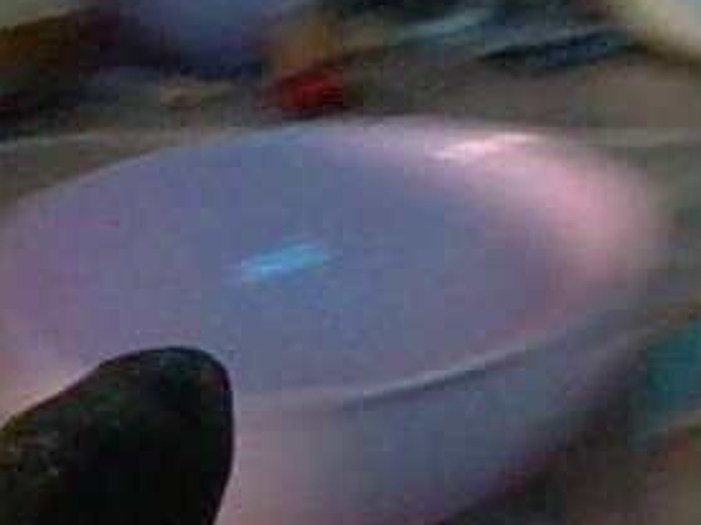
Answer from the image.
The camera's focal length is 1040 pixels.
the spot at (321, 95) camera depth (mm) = 504
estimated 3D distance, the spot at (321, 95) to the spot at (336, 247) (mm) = 246
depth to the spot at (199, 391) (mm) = 97
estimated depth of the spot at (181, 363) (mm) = 97
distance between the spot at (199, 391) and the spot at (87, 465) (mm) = 21
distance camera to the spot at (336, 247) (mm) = 270
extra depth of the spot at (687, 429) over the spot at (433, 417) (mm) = 44
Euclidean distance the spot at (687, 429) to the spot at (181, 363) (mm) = 165
